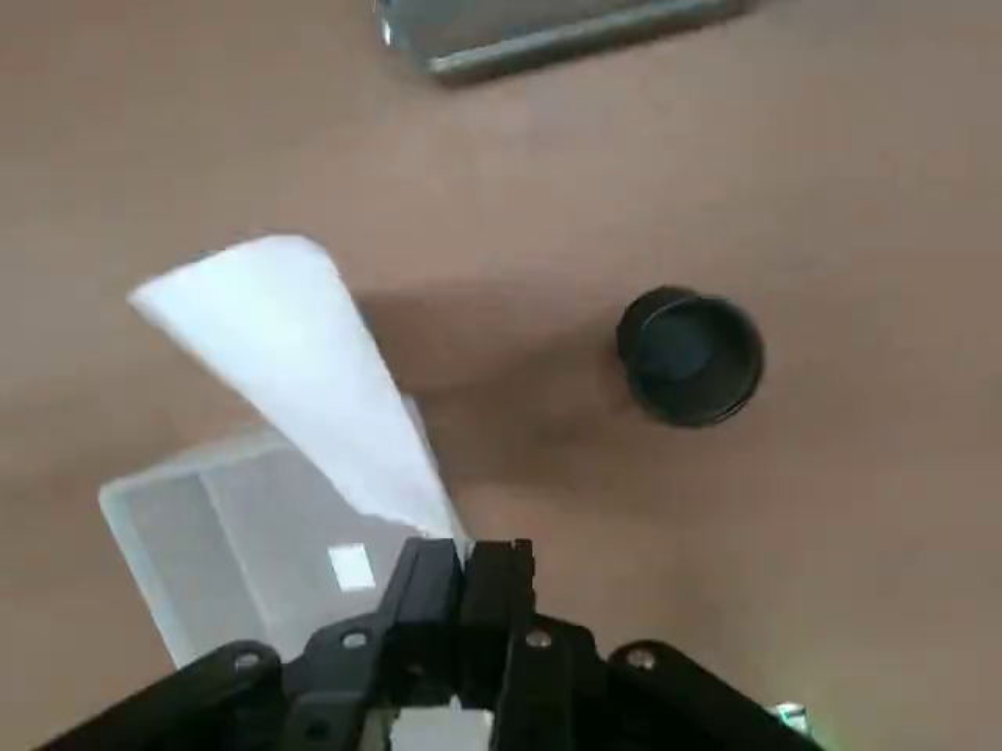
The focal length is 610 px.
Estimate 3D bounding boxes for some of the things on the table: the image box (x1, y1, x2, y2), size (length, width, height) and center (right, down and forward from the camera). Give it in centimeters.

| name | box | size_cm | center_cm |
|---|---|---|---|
| black cup | [617, 286, 764, 427] | [8.7, 8.6, 9.7] | [13.0, -2.1, 44.2] |

